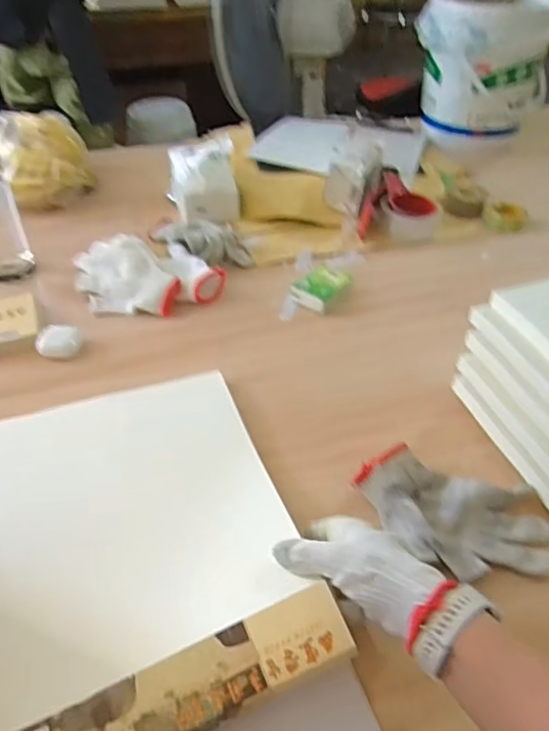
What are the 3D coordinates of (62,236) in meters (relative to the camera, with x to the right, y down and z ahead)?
(-0.345, -0.209, 0.960)

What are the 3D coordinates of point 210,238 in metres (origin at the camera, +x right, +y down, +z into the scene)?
(-0.093, -0.183, 0.845)

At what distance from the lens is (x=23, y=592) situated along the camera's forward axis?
464 millimetres

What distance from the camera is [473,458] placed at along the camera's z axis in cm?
58.2

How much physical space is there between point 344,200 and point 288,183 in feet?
0.38

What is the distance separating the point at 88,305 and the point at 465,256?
0.56 m

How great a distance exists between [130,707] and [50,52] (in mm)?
1965

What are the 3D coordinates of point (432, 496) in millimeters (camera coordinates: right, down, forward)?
(154, 127, 542)

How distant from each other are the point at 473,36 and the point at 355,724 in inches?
44.00

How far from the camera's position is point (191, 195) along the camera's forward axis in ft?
3.02

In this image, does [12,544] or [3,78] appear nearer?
[12,544]

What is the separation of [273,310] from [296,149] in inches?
17.85

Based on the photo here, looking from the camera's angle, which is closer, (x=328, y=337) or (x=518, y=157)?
(x=328, y=337)

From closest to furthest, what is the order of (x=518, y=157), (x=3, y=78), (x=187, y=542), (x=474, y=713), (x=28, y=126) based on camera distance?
1. (x=474, y=713)
2. (x=187, y=542)
3. (x=28, y=126)
4. (x=518, y=157)
5. (x=3, y=78)

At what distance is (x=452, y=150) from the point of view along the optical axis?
3.947 feet

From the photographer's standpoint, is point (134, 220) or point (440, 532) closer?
point (440, 532)

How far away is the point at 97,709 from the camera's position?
14.85 inches

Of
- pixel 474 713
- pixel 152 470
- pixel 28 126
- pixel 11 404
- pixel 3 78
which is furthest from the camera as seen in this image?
pixel 3 78

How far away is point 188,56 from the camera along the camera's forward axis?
239.2cm

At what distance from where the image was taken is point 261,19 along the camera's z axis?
1222 mm

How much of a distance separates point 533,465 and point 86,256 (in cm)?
65.5

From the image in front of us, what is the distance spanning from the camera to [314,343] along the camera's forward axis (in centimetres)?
73.8

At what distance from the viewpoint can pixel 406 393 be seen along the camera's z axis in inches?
25.70
